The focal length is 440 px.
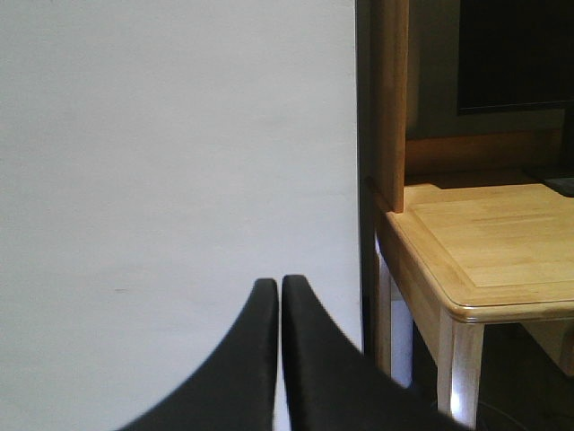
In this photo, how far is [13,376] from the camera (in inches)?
37.06

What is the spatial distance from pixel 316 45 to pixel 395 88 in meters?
0.157

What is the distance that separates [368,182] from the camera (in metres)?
0.959

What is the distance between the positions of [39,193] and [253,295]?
81.3cm

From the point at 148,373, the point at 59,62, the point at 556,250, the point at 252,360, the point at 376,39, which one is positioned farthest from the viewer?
the point at 148,373

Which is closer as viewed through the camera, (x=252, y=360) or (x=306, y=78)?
(x=252, y=360)

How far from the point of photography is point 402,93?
0.744 metres

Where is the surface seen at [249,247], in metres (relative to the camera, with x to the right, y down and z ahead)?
(-0.053, 0.094, 0.831)

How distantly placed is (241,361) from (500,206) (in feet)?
2.662

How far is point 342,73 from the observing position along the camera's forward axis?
0.720m

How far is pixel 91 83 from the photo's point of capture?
2.402 ft

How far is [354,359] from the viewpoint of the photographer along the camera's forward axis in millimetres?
79

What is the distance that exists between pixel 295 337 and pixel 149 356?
91.8 centimetres

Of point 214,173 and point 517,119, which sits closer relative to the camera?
point 214,173

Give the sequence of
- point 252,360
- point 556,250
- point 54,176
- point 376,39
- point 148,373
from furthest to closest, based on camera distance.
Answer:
point 148,373 → point 376,39 → point 54,176 → point 556,250 → point 252,360

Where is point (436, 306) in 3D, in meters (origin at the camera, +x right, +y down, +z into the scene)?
(0.200, 0.138, 0.568)

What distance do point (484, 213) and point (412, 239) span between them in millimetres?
161

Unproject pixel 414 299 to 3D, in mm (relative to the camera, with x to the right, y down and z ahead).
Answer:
(204, 153, 671)

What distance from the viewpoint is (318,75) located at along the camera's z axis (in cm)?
72.3

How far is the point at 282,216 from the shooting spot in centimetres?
80.9

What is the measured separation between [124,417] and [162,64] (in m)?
0.747

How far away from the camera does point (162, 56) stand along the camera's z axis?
2.353 ft

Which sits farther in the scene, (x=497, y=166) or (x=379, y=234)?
(x=497, y=166)
